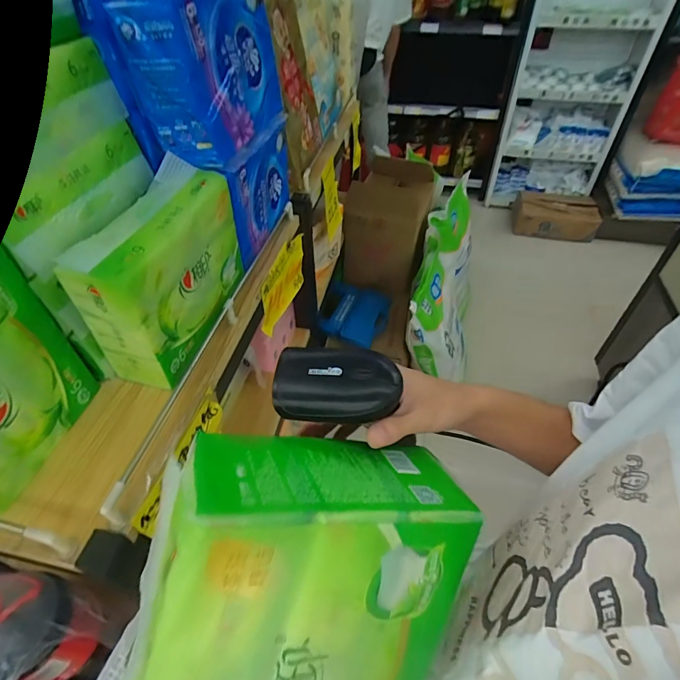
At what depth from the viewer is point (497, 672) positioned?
10.97 inches

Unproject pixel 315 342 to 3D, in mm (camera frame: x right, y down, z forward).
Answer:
(-77, 8, 1284)

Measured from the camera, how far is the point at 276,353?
1.046 meters

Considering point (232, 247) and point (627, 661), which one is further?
point (232, 247)

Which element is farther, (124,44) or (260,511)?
(124,44)

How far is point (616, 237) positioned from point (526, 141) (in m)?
0.725

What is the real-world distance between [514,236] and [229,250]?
1886 mm

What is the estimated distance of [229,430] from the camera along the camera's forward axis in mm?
981

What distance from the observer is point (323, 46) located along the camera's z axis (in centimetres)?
114.3

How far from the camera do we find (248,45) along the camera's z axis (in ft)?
2.078

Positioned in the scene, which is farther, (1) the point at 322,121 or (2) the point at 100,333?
(1) the point at 322,121

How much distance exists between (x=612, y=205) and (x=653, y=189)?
0.178 m

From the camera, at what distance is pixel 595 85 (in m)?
2.069

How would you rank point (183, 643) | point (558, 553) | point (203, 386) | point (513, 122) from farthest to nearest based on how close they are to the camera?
point (513, 122) > point (203, 386) > point (558, 553) > point (183, 643)

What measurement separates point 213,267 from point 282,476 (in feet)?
1.460

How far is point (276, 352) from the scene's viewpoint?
1045 millimetres

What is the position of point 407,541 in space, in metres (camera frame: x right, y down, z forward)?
(0.045, 0.134, 0.273)

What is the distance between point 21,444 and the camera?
0.487m

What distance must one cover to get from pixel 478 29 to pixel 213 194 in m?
2.384

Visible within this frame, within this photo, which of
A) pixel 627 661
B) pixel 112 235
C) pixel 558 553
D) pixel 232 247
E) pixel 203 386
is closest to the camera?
pixel 627 661

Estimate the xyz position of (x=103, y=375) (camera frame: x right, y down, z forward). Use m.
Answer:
(-0.349, 0.052, 0.606)

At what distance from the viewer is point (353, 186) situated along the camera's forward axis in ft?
4.109

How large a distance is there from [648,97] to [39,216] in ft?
8.571
